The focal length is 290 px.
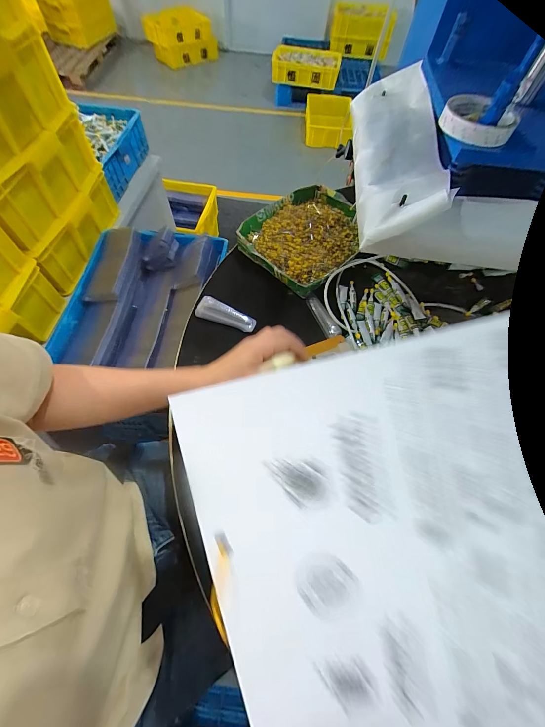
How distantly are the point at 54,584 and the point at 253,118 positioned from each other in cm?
288.8

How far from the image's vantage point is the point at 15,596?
153 mm

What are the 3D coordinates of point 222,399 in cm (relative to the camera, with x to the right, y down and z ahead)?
(-2.5, 1.8, 14.7)

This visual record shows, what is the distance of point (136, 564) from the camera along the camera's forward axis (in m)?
0.30

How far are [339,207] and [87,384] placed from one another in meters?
0.65

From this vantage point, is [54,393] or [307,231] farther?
[307,231]

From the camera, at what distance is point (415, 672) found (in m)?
0.16

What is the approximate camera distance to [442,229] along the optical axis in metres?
0.39

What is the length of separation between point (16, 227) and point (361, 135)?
27.99 inches

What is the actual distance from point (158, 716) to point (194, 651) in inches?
3.10

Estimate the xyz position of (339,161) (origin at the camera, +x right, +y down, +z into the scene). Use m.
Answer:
(0.290, -0.876, 1.255)

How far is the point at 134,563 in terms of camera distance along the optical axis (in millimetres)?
295

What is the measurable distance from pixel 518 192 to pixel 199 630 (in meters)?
0.72

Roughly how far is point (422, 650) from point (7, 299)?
31.98 inches

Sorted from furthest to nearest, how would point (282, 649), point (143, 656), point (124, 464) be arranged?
point (124, 464) → point (143, 656) → point (282, 649)

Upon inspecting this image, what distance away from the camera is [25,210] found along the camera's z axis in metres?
0.61

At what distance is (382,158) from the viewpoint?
47.0cm

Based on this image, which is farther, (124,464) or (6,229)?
(6,229)

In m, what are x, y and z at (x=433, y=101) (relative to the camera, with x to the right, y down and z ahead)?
(0.294, -0.479, 0.530)

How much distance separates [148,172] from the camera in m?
1.06

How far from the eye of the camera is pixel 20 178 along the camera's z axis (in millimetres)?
581

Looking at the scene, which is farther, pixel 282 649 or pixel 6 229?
pixel 6 229

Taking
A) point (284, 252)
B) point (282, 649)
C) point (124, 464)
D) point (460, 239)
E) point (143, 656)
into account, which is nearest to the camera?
point (282, 649)
